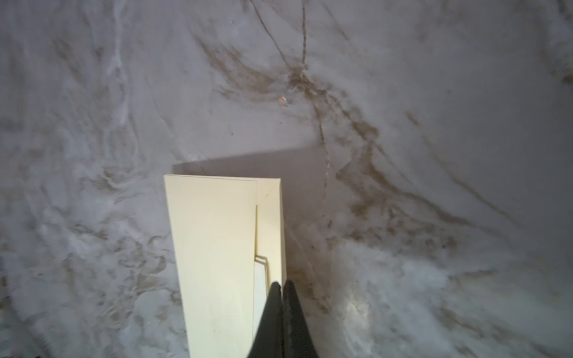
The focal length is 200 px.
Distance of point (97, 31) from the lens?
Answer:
19.0 cm
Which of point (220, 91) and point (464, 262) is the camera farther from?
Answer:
point (220, 91)
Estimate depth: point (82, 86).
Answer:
21.3 cm
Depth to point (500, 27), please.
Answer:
7.8 cm
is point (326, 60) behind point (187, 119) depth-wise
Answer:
no
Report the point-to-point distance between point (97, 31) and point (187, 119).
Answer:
14.0 cm
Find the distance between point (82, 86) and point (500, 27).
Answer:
32.7 cm
